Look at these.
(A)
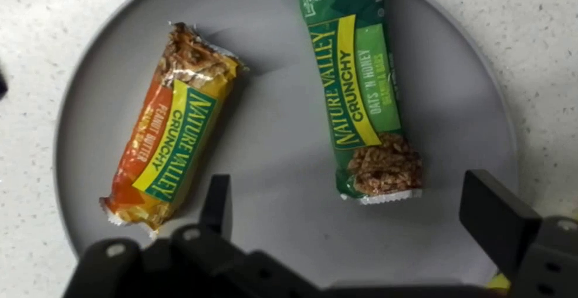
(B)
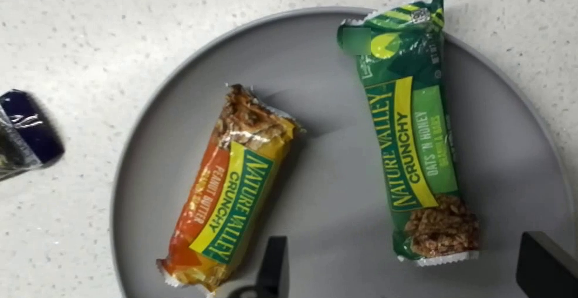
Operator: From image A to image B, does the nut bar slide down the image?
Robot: yes
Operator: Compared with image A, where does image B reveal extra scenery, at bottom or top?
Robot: top
